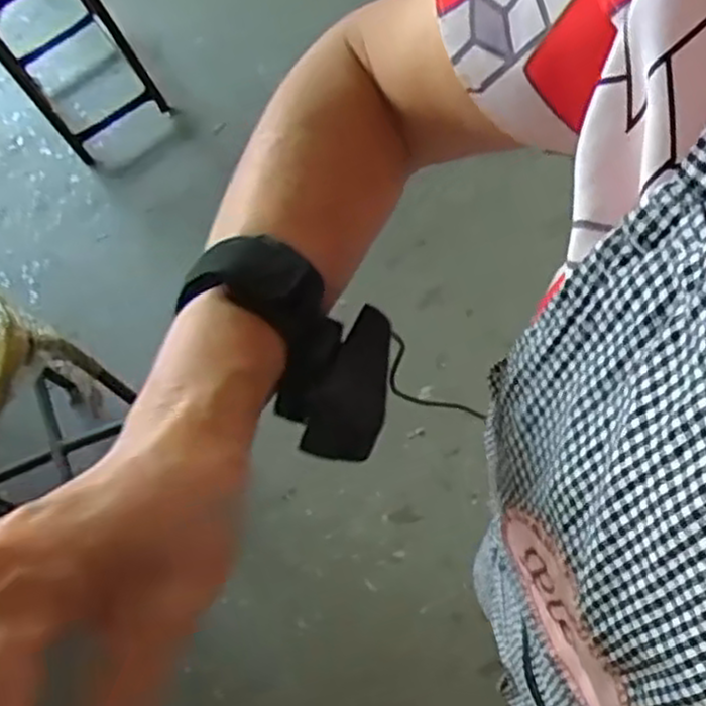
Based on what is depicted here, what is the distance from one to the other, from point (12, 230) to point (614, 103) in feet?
5.784

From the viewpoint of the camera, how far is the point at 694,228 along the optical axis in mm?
194

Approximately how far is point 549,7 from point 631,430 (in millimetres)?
144

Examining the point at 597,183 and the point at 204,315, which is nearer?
the point at 597,183

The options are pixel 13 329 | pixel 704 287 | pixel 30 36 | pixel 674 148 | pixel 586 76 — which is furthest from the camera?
pixel 30 36

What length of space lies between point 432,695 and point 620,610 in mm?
1065

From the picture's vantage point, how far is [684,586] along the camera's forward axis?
0.185 metres

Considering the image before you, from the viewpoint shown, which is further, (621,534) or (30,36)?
(30,36)

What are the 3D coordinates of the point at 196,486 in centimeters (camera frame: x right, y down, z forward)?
(-4.5, 4.1, 23.4)

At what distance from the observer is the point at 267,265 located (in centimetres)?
28.3

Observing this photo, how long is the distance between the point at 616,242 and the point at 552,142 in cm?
9.4

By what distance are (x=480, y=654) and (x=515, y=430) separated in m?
1.035

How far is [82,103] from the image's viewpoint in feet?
6.481

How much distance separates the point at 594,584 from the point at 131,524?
0.435ft

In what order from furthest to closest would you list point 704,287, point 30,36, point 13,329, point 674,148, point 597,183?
point 30,36 → point 13,329 → point 597,183 → point 674,148 → point 704,287

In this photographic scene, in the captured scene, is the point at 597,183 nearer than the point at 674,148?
No

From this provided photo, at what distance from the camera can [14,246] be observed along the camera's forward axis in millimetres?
1778

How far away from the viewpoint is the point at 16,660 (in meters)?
0.187

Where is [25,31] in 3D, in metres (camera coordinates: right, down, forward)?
(-0.764, -0.756, 2.038)

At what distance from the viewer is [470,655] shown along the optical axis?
1.198 m

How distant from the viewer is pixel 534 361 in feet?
0.856

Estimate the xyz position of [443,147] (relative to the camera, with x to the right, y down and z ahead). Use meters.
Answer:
(0.045, -0.096, 0.373)

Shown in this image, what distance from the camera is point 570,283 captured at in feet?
0.775
